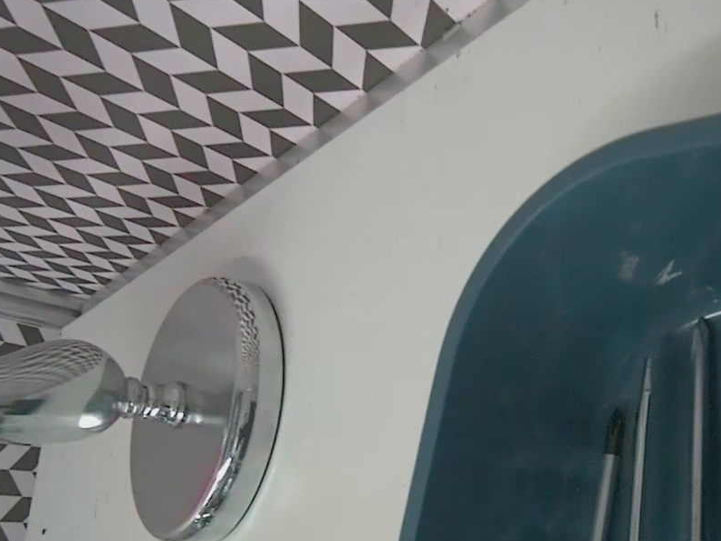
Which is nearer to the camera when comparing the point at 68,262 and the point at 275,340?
the point at 275,340

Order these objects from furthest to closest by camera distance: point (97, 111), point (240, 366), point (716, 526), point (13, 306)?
point (13, 306) → point (97, 111) → point (240, 366) → point (716, 526)

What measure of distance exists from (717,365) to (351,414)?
166mm

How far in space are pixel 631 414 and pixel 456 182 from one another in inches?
5.28

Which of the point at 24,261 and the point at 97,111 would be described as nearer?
the point at 97,111

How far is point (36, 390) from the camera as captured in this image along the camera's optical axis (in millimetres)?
310

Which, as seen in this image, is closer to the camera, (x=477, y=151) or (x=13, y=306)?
(x=477, y=151)

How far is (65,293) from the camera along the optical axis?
0.703 metres

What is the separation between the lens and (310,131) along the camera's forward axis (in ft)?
1.297

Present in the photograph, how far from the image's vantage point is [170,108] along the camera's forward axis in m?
0.402

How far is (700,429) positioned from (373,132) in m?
0.223

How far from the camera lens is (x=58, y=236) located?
57.5 centimetres

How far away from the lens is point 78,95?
0.403 meters

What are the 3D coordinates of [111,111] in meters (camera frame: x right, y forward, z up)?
(-0.142, 0.410, 0.084)

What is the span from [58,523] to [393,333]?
0.430 m

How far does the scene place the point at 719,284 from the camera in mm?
149

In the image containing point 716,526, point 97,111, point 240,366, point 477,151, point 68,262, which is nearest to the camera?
point 716,526

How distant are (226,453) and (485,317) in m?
0.216

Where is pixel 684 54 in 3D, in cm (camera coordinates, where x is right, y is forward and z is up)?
(10.8, 19.7, 6.6)

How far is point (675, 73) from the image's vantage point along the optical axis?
0.649ft

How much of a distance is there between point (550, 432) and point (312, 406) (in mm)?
167

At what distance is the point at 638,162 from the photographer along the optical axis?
121 mm

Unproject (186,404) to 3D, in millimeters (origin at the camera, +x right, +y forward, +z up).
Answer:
(-94, 352, -72)
